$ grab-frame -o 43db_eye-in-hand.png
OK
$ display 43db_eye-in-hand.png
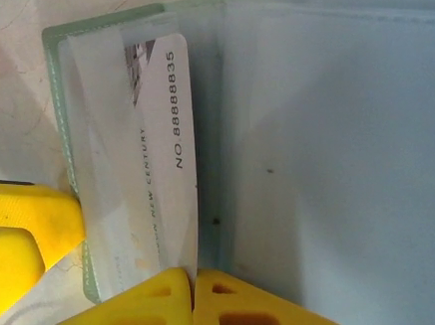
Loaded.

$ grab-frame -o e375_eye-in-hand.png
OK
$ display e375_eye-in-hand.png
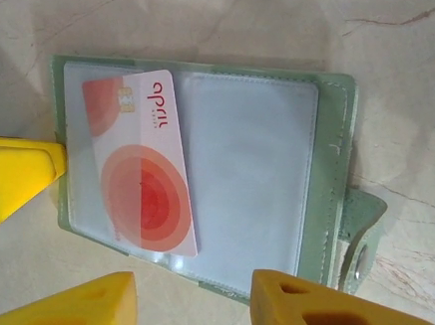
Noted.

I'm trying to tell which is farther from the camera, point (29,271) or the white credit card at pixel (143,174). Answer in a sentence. Point (29,271) is further away.
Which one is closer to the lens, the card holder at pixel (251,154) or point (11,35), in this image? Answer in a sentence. The card holder at pixel (251,154) is nearer.
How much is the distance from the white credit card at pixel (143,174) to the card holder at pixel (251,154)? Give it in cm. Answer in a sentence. It's about 5.5cm.
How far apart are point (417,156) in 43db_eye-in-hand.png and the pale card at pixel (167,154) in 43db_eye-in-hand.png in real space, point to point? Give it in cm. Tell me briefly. Around 5.1cm, point to point.
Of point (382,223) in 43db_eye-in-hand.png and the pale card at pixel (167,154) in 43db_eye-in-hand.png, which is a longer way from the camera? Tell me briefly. The pale card at pixel (167,154) in 43db_eye-in-hand.png.
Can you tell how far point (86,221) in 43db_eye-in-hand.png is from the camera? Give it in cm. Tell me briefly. Around 13.9cm.
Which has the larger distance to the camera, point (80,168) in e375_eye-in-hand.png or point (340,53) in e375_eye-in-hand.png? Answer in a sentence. Point (80,168) in e375_eye-in-hand.png sits farther back.
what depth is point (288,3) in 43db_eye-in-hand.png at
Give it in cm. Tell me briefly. Roughly 7.9cm from the viewpoint.
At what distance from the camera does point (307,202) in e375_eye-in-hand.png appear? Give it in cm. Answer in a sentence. It's 15.3cm away.
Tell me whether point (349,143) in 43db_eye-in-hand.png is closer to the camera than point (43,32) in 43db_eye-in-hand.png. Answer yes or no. yes
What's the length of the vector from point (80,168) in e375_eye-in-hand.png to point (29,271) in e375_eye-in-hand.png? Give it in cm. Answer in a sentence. That's roughly 10.7cm.
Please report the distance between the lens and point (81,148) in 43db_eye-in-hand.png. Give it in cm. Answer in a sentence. It's 12.7cm away.
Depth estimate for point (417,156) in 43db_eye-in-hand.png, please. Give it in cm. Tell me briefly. 6.5cm from the camera.
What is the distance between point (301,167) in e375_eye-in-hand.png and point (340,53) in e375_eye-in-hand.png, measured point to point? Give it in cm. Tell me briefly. Just about 4.4cm.
